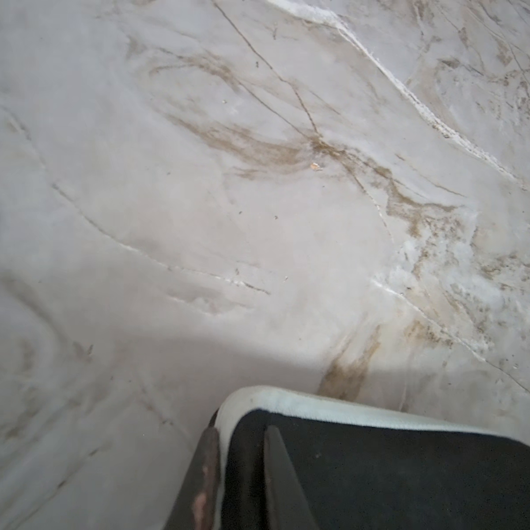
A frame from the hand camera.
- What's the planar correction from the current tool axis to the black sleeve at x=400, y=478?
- 6.6 centimeters right, then 4.1 centimeters down.
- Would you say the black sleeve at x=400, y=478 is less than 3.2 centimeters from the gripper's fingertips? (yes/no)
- No.
